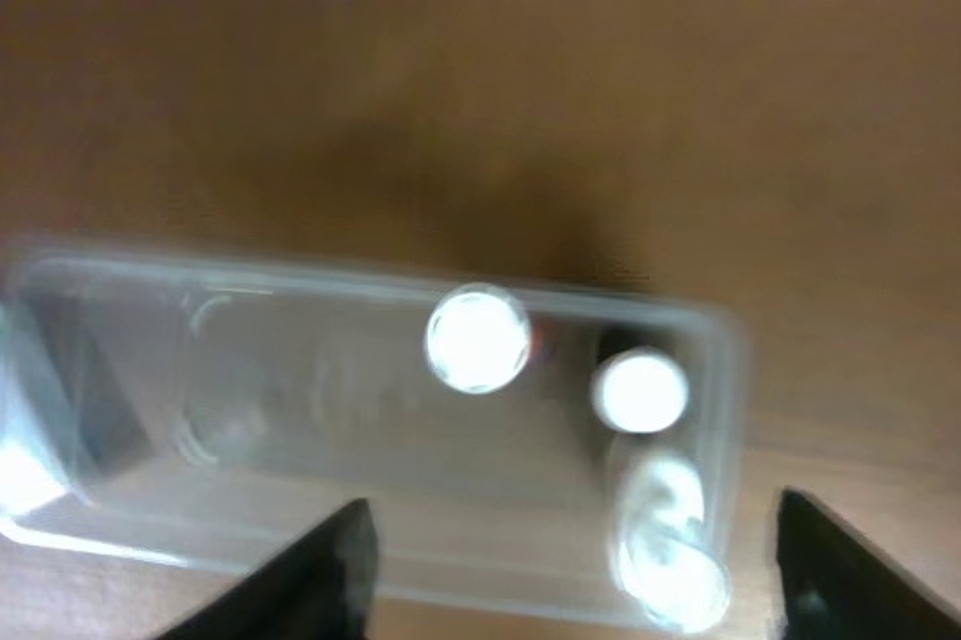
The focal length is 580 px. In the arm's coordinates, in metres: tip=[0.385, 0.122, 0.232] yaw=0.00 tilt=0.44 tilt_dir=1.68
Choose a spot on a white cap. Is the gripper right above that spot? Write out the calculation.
White cap: pixel (639, 393)
Going straight down, the gripper lands at: (576, 383)
Offset right in the image ~ 0.026 m
Offset up in the image ~ 0.008 m
Image right, in the arm's axes = (cos(yaw), sin(yaw)) = (cos(0.00), sin(0.00)) = (1.000, 0.000)
Image up, in the arm's axes = (-sin(yaw), cos(yaw)) = (0.000, 1.000)
Move = offset right * image right + offset up * image up = 0.026 * (1.000, 0.000) + 0.008 * (0.000, 1.000) = (0.026, 0.008) m
New position = tip + move = (0.385, 0.122) + (0.026, 0.008) = (0.411, 0.130) m
Distance to move = sqrt(0.026**2 + 0.008**2) = 0.027 m
Lined up (within 0.02 m)? 0.027 >= 0.02, so no
